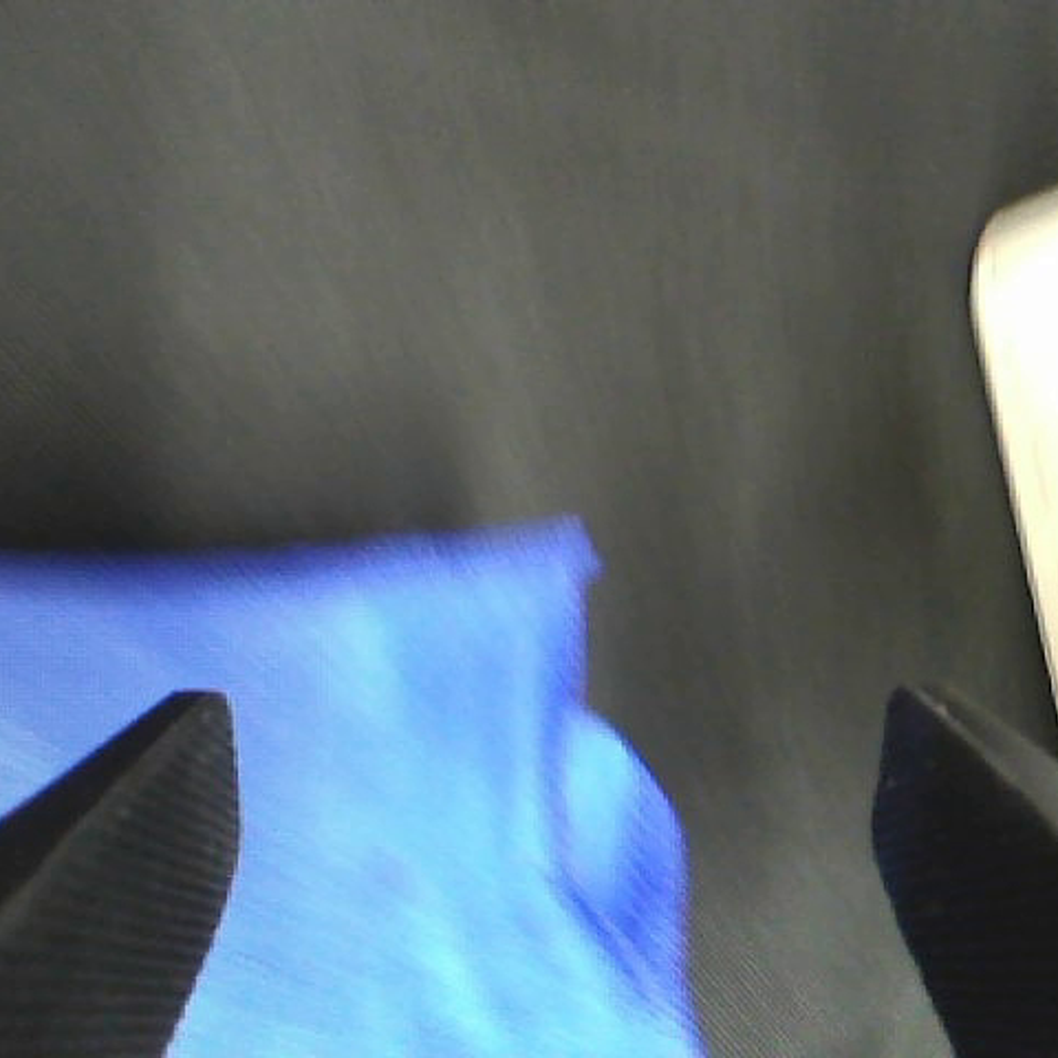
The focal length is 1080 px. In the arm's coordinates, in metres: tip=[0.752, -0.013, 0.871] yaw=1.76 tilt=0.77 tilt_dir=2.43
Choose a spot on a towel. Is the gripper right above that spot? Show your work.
Towel: pixel (366, 752)
Where the gripper would land: (165, 675)
Offset right in the picture: about 0.046 m
Offset up in the picture: about -0.020 m
Picture right, in the arm's axes = (cos(yaw), sin(yaw)) = (cos(1.76), sin(1.76)) = (-0.188, 0.982)
Picture up, in the arm's axes = (-sin(yaw), cos(yaw)) = (-0.982, -0.188)
Move = offset right * picture right + offset up * picture up = 0.046 * (-0.188, 0.982) + (-0.020) * (-0.982, -0.188) = (0.011, 0.049) m
Goal = tip + move = (0.752, -0.013) + (0.011, 0.049) = (0.763, 0.036) m
Distance to move = sqrt(0.011^2 + 0.049^2) = 0.050 m
Lined up (within 0.02 m)? 0.050 >= 0.02, so no
